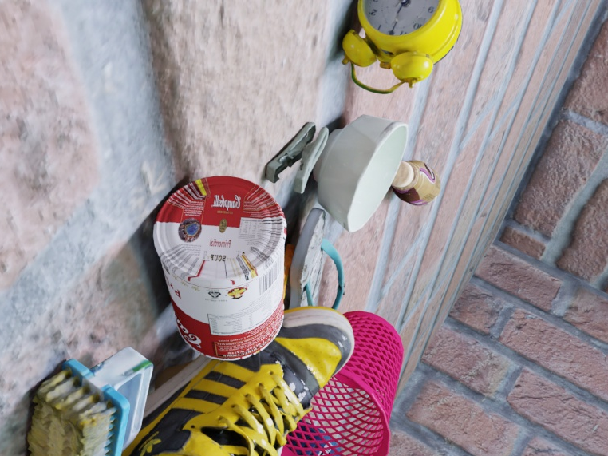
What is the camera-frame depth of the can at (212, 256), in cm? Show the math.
Opposite edges: (219, 175), (219, 359)
Real size across the view ≈ 13.2 cm
Size in pixels = 359 − 175 = 184 px
Focal length ≈ 730 px
Depth = focal length × real size / size in pixels = 730 × 13.2 / 184 = 52.4 cm
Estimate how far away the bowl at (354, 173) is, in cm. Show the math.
Opposite edges: (401, 122), (346, 230)
Real size across the view ≈ 12.0 cm
Size in pixels = √((401 − 346)² + (230 − 122)²) = 121 px
Depth = focal length × real size / size in pixels = 730 × 12.0 / 121 = 72.4 cm
